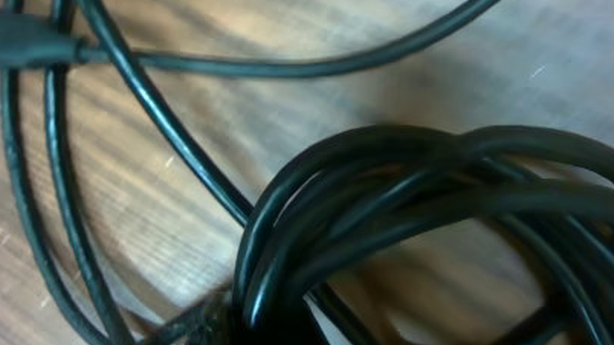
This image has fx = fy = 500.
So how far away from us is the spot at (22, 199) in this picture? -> I'd estimate 13.0 cm.
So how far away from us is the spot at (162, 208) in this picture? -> I'd estimate 12.4 cm.
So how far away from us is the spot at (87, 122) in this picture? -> I'd estimate 12.6 cm.
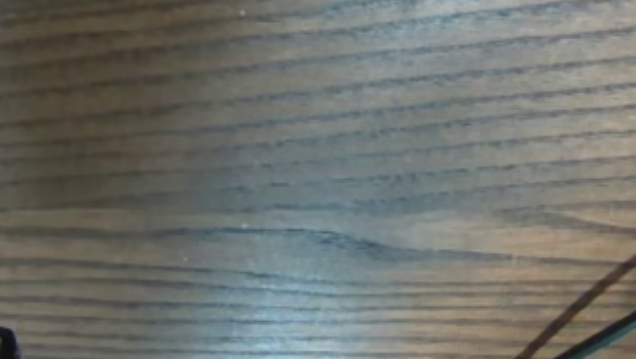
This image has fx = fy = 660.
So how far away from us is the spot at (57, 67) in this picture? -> I'd estimate 16.7 cm.
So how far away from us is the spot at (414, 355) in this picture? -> I'd estimate 20.6 cm.
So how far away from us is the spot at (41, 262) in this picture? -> I'd estimate 18.8 cm.
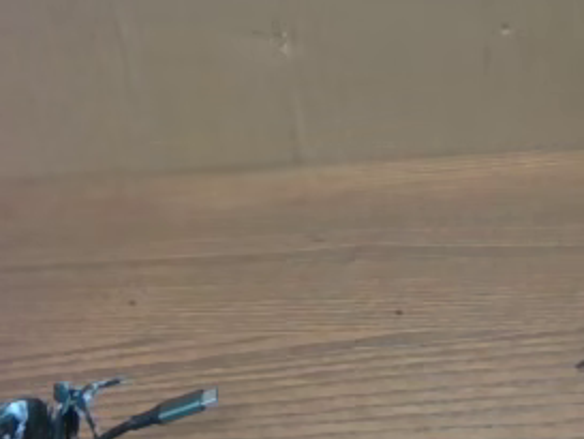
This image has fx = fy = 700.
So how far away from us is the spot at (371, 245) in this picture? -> I'd estimate 50.6 cm.
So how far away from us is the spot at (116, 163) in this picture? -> I'd estimate 71.4 cm.
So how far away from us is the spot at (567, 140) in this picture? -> I'd estimate 58.5 cm.
